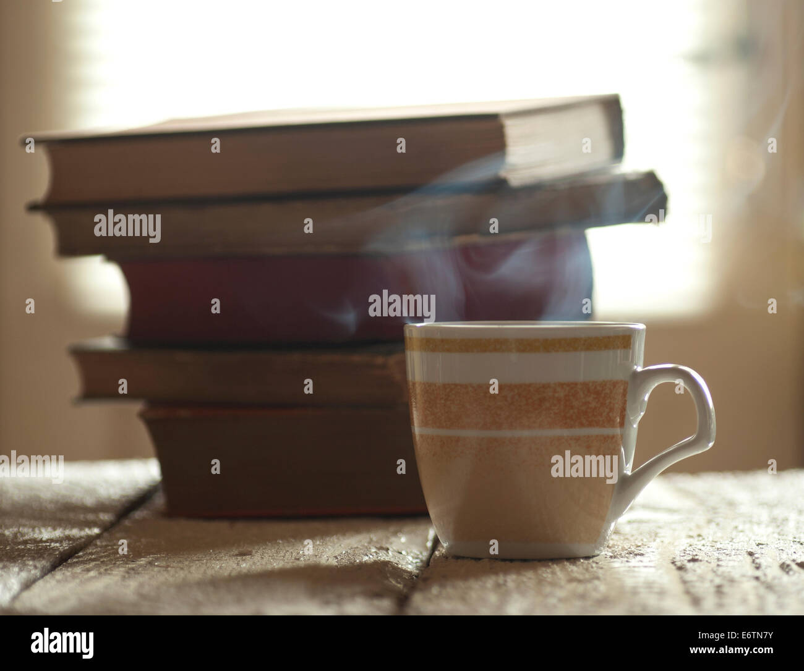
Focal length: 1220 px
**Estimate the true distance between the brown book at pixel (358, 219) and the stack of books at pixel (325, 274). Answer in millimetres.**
30 millimetres

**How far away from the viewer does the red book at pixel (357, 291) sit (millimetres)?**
497 millimetres

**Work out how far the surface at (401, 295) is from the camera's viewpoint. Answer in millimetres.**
494 millimetres

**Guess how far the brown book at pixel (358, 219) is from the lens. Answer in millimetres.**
482 millimetres

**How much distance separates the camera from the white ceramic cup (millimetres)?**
406 millimetres

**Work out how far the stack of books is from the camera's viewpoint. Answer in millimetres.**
499 millimetres

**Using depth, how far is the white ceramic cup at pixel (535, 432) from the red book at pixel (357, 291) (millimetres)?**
121 millimetres

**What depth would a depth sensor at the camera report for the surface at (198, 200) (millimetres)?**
502 millimetres

